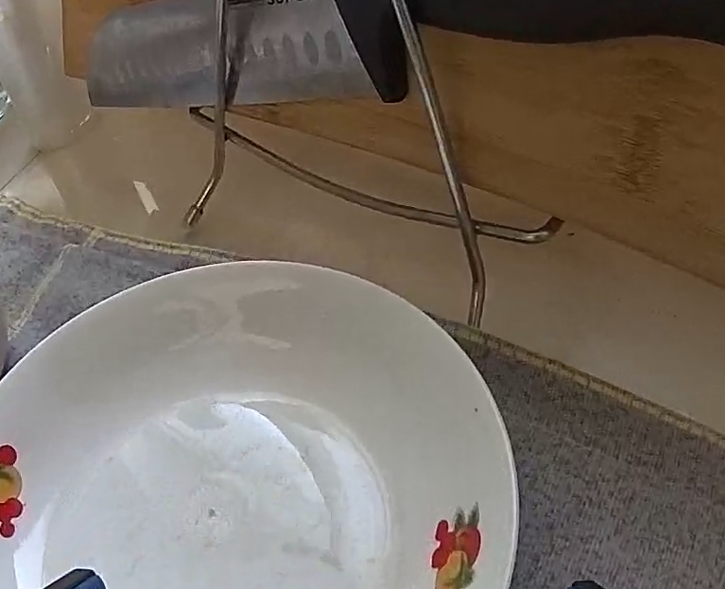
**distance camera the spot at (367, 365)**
Roughly 21.3 cm from the viewpoint.

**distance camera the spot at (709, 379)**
Roughly 21.6 cm from the viewpoint.

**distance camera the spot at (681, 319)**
Roughly 23.5 cm from the viewpoint.

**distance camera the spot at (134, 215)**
Roughly 31.8 cm from the viewpoint.

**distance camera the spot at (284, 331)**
Roughly 22.8 cm from the viewpoint.

